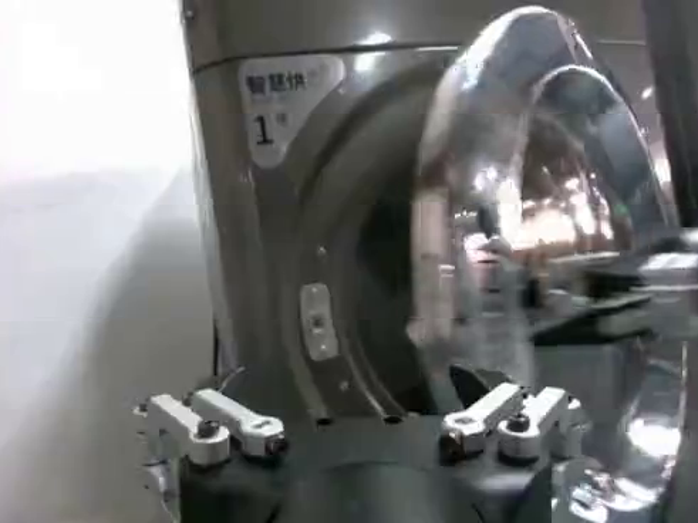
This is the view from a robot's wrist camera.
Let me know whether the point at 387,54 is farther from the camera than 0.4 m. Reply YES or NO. YES
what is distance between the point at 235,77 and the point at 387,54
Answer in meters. Approximately 0.187 m.
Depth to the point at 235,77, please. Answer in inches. Its depth is about 20.7 in.
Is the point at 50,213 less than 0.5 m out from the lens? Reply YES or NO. NO
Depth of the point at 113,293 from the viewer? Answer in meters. It's about 1.269 m away.
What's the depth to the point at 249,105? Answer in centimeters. It's about 52.5 cm away.
